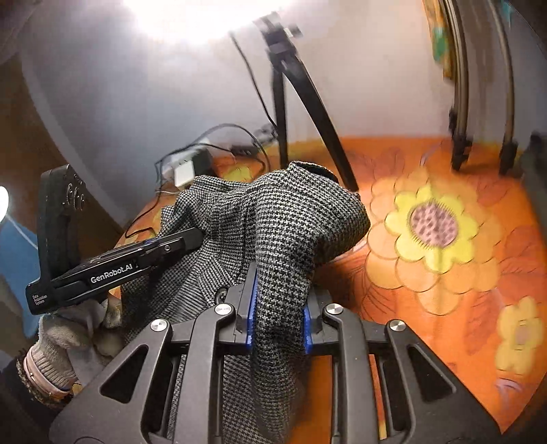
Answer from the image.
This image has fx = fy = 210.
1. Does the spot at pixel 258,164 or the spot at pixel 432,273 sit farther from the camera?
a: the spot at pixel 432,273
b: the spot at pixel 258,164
b
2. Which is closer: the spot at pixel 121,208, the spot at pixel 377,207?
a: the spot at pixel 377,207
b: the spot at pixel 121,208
a
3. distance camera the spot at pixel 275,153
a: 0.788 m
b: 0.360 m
b
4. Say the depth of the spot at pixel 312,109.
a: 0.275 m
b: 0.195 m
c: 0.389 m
b
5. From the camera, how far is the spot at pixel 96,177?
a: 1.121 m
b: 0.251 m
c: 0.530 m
a
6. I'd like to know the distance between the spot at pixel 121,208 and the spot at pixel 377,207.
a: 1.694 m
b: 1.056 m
a
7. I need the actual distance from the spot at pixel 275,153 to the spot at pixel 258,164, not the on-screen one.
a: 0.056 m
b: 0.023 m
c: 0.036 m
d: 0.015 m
c
